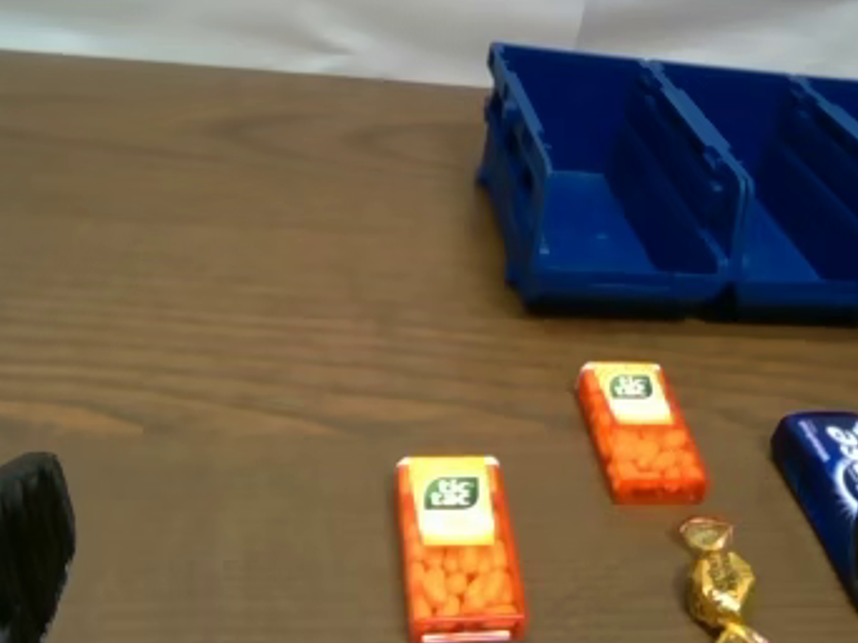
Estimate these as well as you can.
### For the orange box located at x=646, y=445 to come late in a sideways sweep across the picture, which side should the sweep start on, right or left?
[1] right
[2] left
2

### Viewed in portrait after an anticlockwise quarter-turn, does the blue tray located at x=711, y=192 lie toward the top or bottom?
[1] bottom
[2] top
2

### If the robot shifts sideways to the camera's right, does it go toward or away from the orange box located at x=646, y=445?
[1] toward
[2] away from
1

